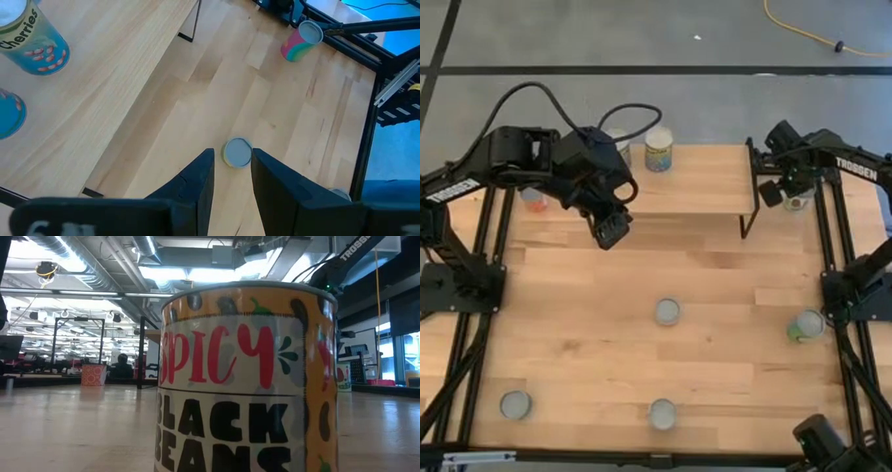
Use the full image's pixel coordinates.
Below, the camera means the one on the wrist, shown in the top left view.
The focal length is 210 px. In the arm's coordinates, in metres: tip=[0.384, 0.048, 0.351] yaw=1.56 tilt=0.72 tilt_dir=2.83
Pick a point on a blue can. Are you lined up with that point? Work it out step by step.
Blue can: at (10, 114)
Going straight down, the gripper lands at: (173, 184)
Gap right in the image ≈ -0.214 m
Gap up in the image ≈ 0.071 m
Image right, in the arm's axes = (cos(yaw), sin(yaw)) = (cos(1.56), sin(1.56)) = (0.011, 1.000)
Image up, in the arm's axes = (-sin(yaw), cos(yaw)) = (-1.000, 0.011)
Move = gap right × image right + gap up × image up = -0.214 × (0.011, 1.000) + 0.071 × (-1.000, 0.011) = (-0.073, -0.213) m
Target = tip + move = (0.384, 0.048) + (-0.073, -0.213) = (0.311, -0.165) m
Length of the move = √((-0.073)² + (-0.213)²) = 0.225 m
Lined up (within 0.02 m)? 0.225 ≥ 0.02, so no
